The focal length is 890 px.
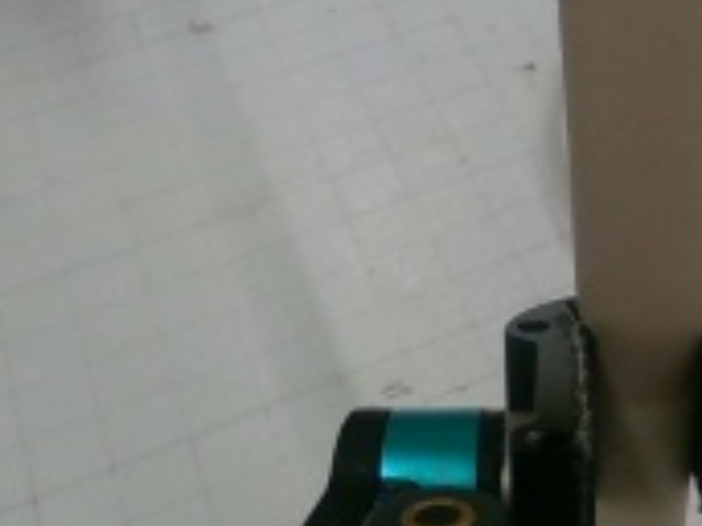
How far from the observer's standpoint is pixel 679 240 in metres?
0.084

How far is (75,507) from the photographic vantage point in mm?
282

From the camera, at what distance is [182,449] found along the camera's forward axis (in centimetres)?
28.5

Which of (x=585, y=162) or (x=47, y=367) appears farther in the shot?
(x=47, y=367)

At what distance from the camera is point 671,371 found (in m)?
0.095

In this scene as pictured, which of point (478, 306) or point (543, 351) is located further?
point (478, 306)

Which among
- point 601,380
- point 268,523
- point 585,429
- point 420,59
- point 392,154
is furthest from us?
point 420,59

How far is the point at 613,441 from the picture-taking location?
0.107m

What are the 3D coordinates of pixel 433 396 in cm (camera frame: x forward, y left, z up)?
(27.8, -2.6, -4.2)

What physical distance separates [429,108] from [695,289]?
263 millimetres

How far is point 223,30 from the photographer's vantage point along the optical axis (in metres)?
0.387

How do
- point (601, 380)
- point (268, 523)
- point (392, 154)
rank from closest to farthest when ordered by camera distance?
point (601, 380), point (268, 523), point (392, 154)

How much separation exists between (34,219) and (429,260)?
0.464 ft

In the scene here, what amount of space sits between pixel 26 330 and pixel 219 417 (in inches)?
2.97

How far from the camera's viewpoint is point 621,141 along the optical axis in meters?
0.078

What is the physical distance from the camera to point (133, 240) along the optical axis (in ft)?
1.091

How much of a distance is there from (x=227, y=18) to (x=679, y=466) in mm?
321

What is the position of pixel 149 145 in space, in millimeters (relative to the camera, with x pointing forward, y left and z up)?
(357, 71, 42)

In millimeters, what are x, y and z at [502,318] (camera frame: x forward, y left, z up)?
(287, -49, -18)

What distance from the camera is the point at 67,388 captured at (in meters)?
0.305

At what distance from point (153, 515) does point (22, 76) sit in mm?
198

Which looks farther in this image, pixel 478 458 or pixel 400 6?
pixel 400 6

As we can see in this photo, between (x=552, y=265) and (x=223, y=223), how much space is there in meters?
0.116
